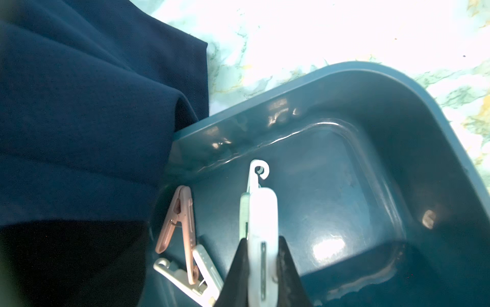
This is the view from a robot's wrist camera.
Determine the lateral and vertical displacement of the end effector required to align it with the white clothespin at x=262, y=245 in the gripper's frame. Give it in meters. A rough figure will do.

right 0.00, up 0.02

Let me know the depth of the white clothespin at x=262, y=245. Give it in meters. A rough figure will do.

0.08

